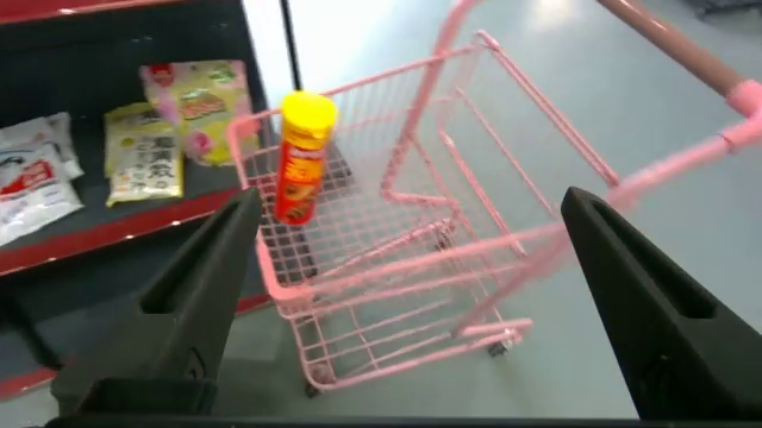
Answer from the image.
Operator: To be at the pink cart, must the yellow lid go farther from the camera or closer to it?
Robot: farther
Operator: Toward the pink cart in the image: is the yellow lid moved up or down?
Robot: down
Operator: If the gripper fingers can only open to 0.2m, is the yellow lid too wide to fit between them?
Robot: nope
